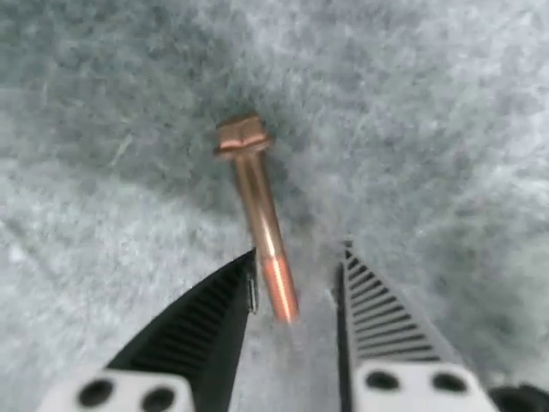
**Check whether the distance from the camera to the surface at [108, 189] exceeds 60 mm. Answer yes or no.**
yes

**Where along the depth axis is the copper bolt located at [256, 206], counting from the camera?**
13.0 cm

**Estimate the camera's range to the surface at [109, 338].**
14.6 cm

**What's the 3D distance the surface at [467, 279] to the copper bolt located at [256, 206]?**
8.6 cm

